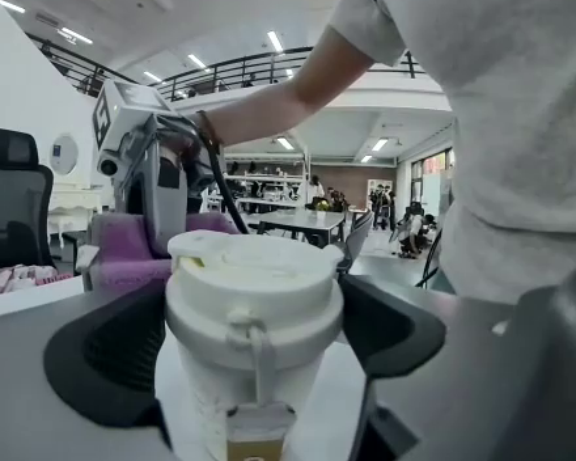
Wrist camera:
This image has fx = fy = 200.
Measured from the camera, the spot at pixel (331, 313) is 10.1 cm away.
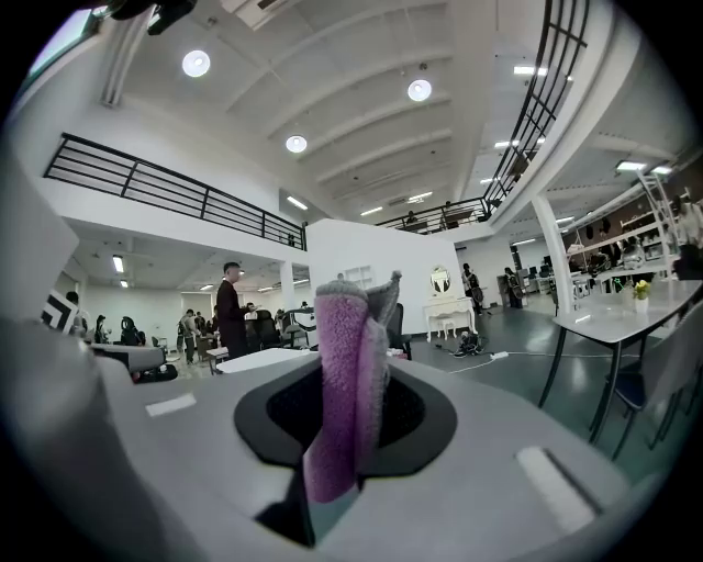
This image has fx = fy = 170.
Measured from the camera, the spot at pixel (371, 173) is 619.7 cm away.
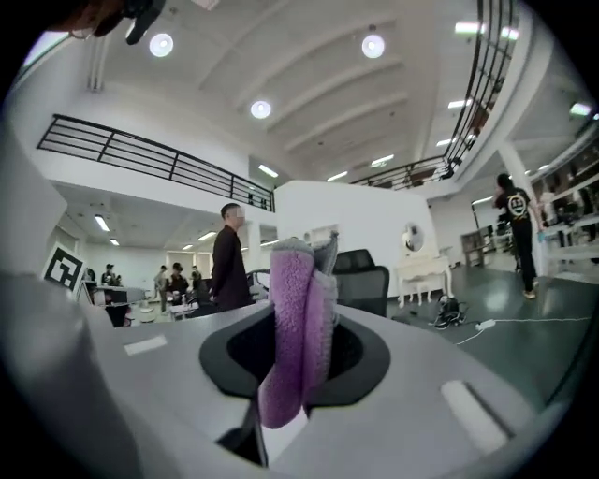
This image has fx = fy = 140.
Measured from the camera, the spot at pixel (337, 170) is 708.3 cm away.
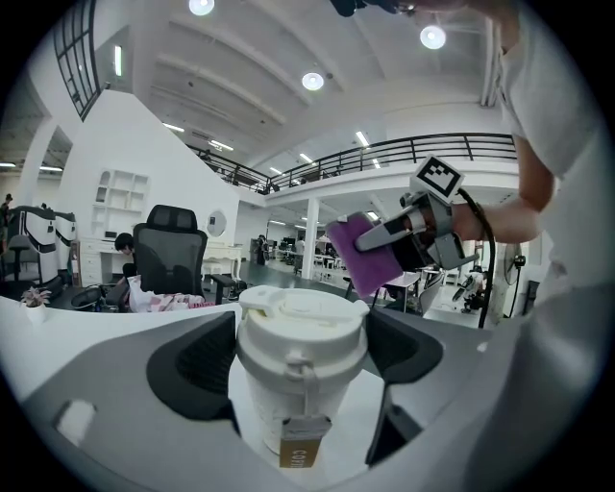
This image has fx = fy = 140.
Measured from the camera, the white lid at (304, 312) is 7.0 cm away.
